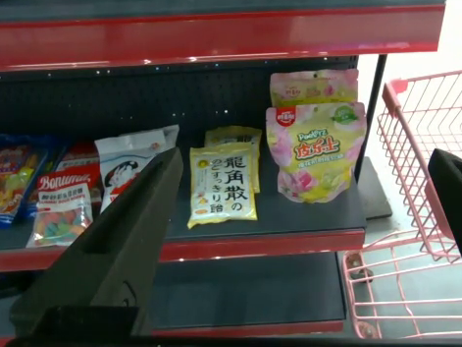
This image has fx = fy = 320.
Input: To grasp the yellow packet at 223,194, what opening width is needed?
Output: 11.7 cm
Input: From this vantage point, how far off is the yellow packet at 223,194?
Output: 62.8 cm
